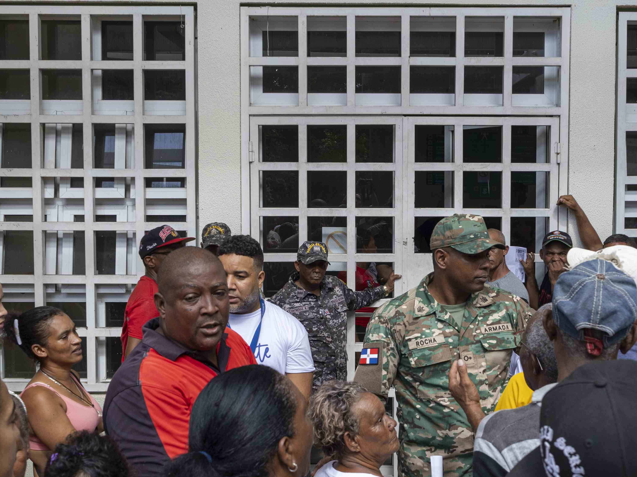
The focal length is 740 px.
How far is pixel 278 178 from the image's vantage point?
604 cm

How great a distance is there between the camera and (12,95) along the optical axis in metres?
6.20

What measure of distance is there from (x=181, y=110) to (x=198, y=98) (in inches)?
8.0

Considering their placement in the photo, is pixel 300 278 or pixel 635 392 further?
pixel 300 278

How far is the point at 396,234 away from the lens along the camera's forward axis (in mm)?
5943

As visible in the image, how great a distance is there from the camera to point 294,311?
15.7ft

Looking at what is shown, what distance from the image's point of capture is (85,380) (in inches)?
245

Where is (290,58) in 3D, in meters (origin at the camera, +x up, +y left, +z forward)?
(1.44, 0.21, 5.88)

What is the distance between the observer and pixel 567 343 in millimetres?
1964

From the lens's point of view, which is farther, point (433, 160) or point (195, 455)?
point (433, 160)

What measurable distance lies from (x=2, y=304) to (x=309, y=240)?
2609mm

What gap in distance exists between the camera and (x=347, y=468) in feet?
7.69

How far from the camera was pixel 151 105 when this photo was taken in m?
6.07

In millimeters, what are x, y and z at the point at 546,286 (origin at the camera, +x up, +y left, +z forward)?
(-371, -1752, 5540)

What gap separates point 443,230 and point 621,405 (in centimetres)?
230

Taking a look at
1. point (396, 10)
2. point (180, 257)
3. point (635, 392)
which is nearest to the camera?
point (635, 392)

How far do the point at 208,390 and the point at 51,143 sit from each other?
15.7 ft

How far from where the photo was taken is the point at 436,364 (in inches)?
132

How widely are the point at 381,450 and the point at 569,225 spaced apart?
3978mm

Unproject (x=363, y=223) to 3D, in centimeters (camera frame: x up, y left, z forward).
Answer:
(12, -37, 601)

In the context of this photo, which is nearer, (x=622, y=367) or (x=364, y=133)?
(x=622, y=367)

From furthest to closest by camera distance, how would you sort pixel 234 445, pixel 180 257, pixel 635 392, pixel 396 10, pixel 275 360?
1. pixel 396 10
2. pixel 275 360
3. pixel 180 257
4. pixel 234 445
5. pixel 635 392

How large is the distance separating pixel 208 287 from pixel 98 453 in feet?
2.27
